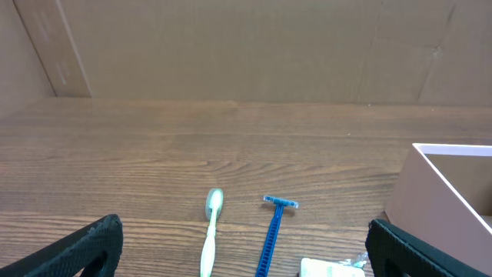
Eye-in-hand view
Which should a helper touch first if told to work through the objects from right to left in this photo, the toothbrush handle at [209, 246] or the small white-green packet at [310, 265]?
the small white-green packet
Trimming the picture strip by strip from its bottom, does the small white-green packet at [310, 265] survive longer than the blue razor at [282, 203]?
no
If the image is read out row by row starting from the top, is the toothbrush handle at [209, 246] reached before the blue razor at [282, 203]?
no
